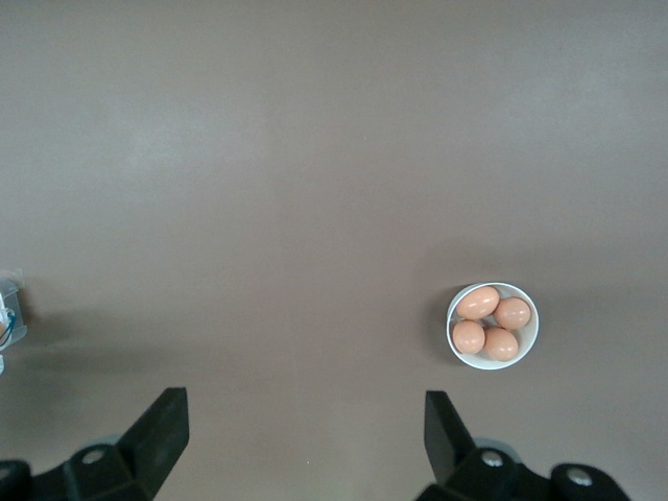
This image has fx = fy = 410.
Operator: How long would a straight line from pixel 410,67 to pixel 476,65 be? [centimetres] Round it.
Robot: 8 centimetres
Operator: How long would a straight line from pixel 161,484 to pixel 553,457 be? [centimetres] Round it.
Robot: 66 centimetres
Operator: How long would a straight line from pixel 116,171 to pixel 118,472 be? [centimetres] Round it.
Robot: 53 centimetres
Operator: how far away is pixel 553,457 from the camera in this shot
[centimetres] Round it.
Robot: 60 centimetres
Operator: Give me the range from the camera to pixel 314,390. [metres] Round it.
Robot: 0.59 metres
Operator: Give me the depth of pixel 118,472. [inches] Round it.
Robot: 4 inches
